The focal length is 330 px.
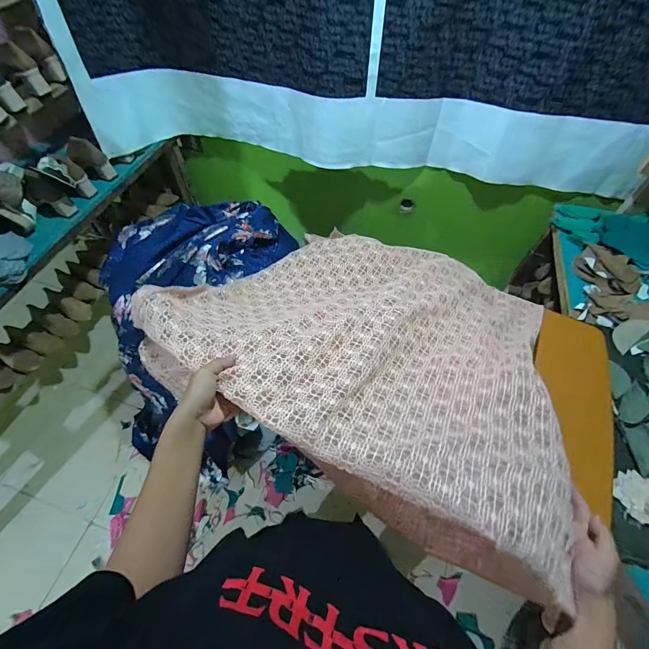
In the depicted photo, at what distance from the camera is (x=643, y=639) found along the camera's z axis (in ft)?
1.846

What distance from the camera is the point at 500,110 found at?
3.336 ft

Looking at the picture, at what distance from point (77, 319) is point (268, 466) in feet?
3.145

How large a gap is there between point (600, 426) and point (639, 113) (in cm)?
88.4

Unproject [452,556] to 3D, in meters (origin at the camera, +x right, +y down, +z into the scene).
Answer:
(0.160, 0.290, 0.412)

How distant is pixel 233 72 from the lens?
3.644ft

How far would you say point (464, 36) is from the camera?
2.894 ft

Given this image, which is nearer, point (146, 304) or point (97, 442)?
point (146, 304)

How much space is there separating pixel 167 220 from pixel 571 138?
1.249m

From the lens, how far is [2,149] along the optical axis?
1.092 m

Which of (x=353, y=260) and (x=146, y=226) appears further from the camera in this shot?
(x=146, y=226)

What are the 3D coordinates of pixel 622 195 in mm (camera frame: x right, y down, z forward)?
(970, -421, 1073)

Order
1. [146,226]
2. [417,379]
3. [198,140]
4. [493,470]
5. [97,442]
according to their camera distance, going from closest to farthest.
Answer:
1. [493,470]
2. [417,379]
3. [146,226]
4. [97,442]
5. [198,140]

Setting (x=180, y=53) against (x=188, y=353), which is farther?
(x=180, y=53)

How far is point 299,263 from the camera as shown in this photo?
2.476 feet

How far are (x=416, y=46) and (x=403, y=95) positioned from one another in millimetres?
127

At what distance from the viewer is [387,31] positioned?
0.893 metres

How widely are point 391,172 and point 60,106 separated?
115.0 cm

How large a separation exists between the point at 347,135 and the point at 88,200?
922mm

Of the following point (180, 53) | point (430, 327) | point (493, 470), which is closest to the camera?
point (493, 470)

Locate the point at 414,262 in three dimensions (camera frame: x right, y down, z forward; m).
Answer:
(0.218, -0.151, 0.802)

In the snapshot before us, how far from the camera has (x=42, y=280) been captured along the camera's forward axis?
4.422ft

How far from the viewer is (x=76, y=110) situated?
1.060 m
